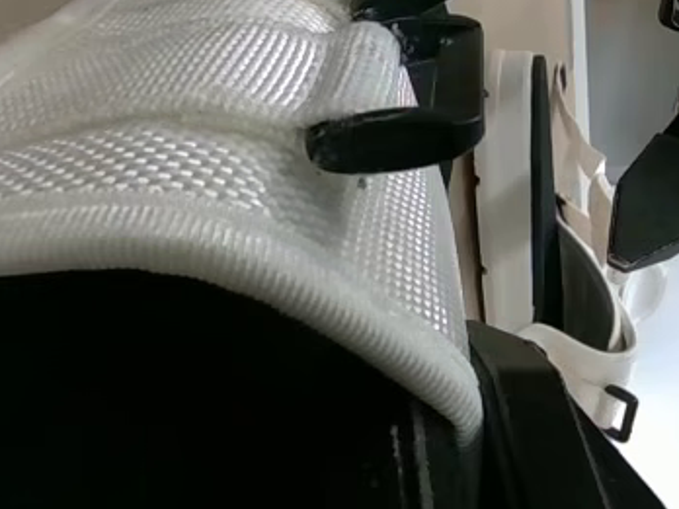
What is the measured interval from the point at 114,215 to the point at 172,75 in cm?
2.0

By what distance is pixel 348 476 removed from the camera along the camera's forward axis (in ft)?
0.186

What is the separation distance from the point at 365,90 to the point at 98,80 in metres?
0.028

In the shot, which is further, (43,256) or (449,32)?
(449,32)

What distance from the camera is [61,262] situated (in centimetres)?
6.1

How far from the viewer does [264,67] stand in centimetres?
7.4

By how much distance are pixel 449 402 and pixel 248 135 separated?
29 mm

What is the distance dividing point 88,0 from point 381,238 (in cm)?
7.0

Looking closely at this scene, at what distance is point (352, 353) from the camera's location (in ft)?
0.217

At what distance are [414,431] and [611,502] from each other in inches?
0.66

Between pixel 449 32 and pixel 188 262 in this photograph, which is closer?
pixel 188 262

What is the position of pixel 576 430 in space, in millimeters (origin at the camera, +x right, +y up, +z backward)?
(20, -15, -64)

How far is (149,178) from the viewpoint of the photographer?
62 mm

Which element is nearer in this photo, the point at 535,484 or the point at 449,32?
the point at 535,484

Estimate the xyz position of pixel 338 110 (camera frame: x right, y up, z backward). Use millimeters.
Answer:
(0, 13, -68)

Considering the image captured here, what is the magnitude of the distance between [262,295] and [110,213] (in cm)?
1.4

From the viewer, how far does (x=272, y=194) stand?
63mm

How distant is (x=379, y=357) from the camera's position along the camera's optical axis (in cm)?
6.2

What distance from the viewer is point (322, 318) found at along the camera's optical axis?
0.061 meters

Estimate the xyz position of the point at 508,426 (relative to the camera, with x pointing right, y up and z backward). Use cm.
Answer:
(1.4, -1.5, -6.3)

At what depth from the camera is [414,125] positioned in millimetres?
64
